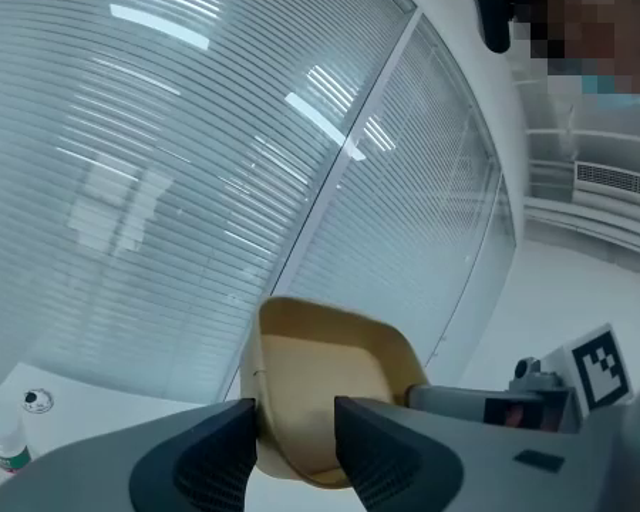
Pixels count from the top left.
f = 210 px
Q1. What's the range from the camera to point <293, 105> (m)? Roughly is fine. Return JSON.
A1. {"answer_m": 0.46}

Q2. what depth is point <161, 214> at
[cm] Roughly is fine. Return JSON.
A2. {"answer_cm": 35}

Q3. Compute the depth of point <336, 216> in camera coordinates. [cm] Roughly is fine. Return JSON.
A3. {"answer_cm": 57}

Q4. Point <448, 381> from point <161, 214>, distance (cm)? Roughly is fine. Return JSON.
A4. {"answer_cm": 208}

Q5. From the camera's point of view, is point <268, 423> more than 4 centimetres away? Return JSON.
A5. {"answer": true}

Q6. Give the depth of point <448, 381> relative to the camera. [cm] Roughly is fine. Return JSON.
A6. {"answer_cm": 146}

